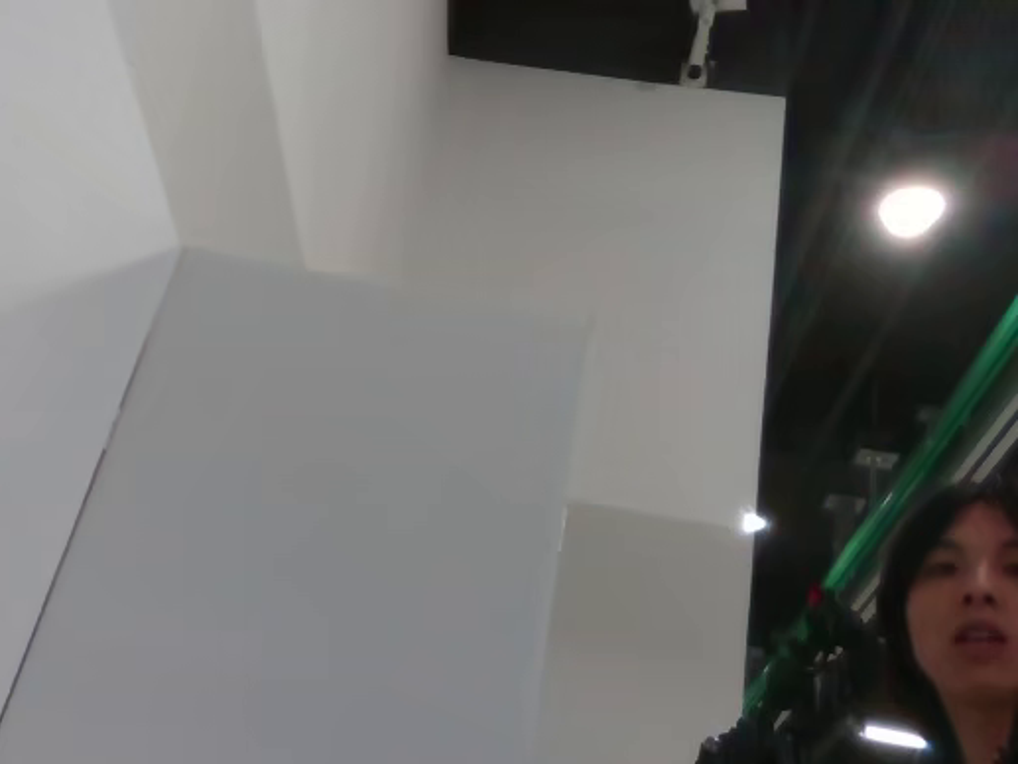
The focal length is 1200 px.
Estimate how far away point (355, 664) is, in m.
0.93
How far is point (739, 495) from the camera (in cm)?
217.8
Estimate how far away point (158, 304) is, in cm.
110.3
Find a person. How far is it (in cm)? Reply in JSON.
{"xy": [957, 652], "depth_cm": 109.7}
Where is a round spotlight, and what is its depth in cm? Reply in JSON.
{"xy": [914, 205], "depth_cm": 351.6}
